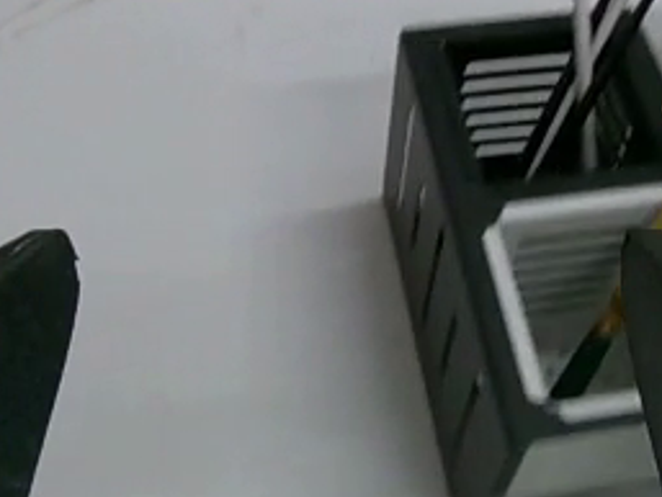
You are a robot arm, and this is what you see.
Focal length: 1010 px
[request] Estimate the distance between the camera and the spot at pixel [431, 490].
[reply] Around 457 millimeters
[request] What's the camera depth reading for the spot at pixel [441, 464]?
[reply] Around 462 millimeters
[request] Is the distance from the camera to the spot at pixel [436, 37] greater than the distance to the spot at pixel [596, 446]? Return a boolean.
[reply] True
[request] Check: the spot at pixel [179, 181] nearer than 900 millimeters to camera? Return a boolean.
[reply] True
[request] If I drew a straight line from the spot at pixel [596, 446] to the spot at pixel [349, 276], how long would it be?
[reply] Around 183 millimeters
